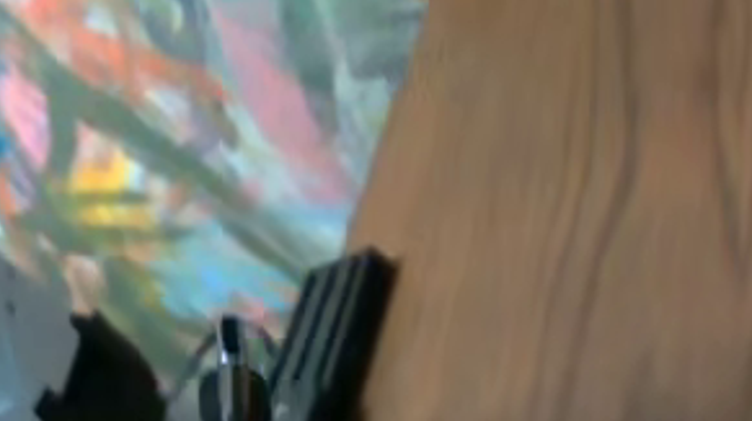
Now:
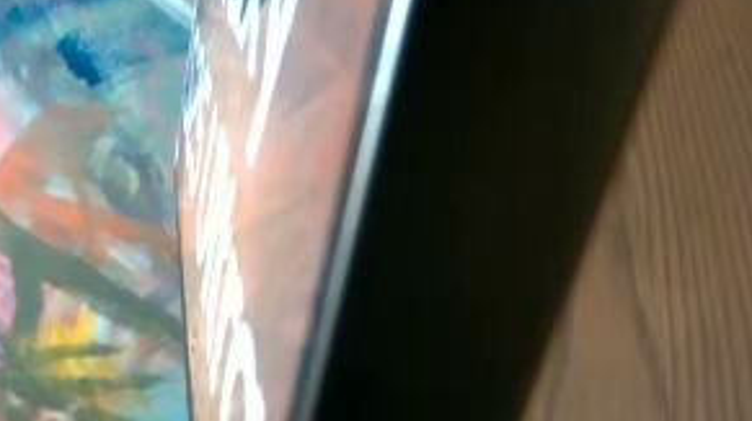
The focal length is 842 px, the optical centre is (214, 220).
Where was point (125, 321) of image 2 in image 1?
[158, 169]
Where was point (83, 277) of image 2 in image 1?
[119, 119]
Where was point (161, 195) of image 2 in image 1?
[205, 34]
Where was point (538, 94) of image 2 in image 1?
moved
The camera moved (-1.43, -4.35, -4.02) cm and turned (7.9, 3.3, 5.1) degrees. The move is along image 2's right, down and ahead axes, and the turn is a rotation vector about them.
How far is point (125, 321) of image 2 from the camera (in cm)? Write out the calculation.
In image 1: (158, 169)
Lens distortion: small
With the camera's turn undone = (158, 169) rotated by (-7.9, -3.3, -5.1) degrees = (110, 293)
Parallax in y = 293 - 321 = -28 px
Pixels from centre = 293 - 220 = 73 px
Depth = (focal length * move down - pixels from centre * move ahead) / parallax = (842 * (-4.35) - 73 * (-4.02)) / (-28) = (-3662.7 - (-293.46)) / (-28) = -3369.24 / (-28) = 120.3 cm
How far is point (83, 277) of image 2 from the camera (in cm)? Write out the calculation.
In image 1: (119, 119)
Lens distortion: small
With the camera's turn undone = (119, 119) rotated by (-7.9, -3.3, -5.1) degrees = (67, 246)
Parallax in y = 246 - 277 = -31 px
Pixels from centre = 246 - 220 = 26 px
Depth = (focal length * move down - pixels from centre * move ahead) / parallax = (842 * (-4.35) - 26 * (-4.02)) / (-31) = (-3662.7 - (-104.52)) / (-31) = -3558.18 / (-31) = 114.8 cm
